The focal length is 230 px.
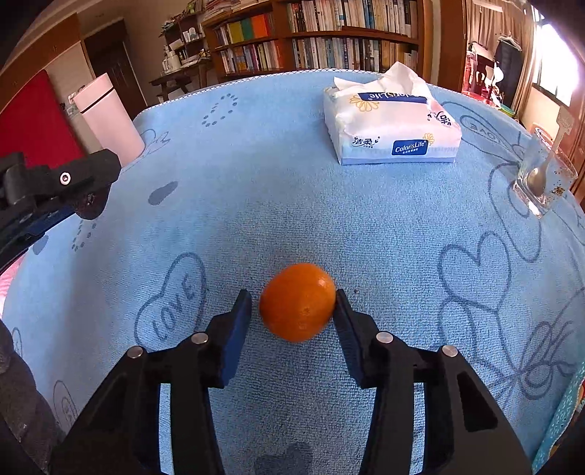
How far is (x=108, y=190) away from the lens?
86mm

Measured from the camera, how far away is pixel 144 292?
14.4 centimetres

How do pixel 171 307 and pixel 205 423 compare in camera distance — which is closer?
pixel 205 423

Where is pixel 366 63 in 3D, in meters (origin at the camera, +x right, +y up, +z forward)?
(0.391, 0.892, 0.829)

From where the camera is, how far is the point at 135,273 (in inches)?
6.07

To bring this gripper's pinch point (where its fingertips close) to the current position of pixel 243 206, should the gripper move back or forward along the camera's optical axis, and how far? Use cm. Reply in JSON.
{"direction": "forward", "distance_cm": 4.4}

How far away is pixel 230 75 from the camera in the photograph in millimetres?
1388

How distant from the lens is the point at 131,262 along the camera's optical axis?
0.16 metres

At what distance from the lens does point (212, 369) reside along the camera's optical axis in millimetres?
66

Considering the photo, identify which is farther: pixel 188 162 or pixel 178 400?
pixel 188 162

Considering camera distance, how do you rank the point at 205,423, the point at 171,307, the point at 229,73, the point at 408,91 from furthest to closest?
the point at 229,73 > the point at 408,91 > the point at 171,307 > the point at 205,423

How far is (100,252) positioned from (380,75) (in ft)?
1.41

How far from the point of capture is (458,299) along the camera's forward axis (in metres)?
0.11

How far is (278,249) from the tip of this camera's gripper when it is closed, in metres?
0.04

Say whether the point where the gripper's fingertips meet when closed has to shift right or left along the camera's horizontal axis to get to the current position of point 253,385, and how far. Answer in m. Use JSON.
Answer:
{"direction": "left", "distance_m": 0.021}

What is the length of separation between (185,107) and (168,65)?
228.6 centimetres

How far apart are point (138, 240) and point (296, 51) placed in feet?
4.65

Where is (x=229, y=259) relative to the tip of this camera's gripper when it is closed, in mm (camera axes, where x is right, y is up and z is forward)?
(-42, 22, 21)

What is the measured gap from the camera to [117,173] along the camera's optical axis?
0.287 feet

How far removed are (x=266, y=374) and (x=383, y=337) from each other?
0.07 m

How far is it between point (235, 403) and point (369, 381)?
0.08m

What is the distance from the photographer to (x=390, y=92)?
0.16 meters

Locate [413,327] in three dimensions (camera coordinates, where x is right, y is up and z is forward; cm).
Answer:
(7.0, -5.0, 10.7)

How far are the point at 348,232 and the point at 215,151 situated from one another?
0.17 metres

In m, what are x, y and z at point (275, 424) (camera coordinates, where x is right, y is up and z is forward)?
(-0.008, -0.099, 0.090)

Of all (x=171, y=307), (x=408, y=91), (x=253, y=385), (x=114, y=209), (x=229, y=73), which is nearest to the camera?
(x=253, y=385)

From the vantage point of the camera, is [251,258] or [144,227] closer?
[251,258]
